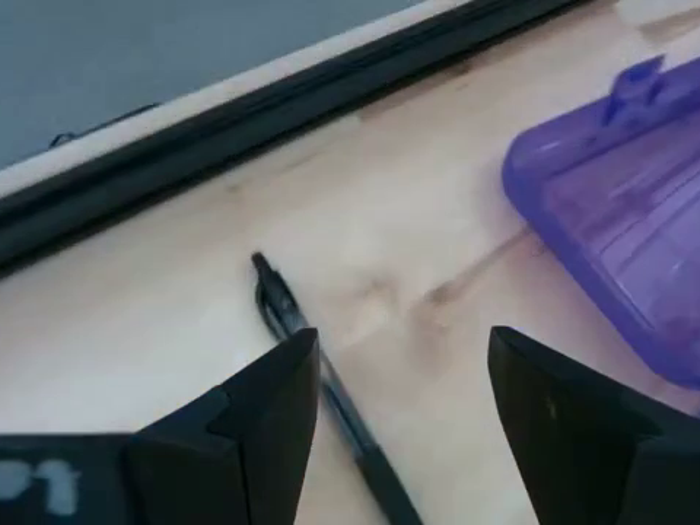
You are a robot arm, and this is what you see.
Operator: Going by depth from the camera, is pixel <528, 486> the nearer one relative to pixel <210, 328>?
[A] No
[B] Yes
Robot: [B] Yes
Operator: what is distance between pixel <366, 50> and pixel <528, 486>
[A] 12 centimeters
[B] 21 centimeters
Robot: [B] 21 centimeters
Operator: Is pixel <582, 360> out past 33 centimeters from the camera?
[A] No
[B] Yes
Robot: [A] No
Operator: does pixel <598, 226> sit further than 38 centimeters away from the lens
[A] No
[B] Yes
Robot: [A] No
